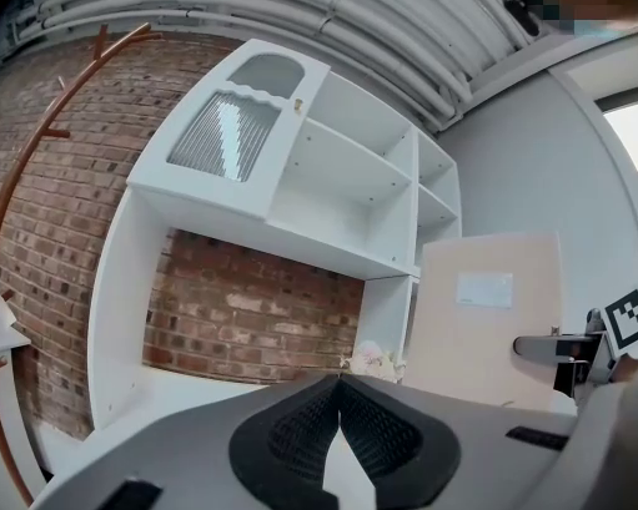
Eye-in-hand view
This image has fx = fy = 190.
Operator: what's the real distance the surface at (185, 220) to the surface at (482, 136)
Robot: 164.2cm
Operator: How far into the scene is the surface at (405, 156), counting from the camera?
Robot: 65.1cm
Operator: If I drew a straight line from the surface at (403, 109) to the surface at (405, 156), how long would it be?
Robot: 101.3cm
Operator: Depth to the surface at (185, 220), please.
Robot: 43.8cm
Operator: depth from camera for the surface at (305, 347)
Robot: 64.8cm
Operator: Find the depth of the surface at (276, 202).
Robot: 64.1cm
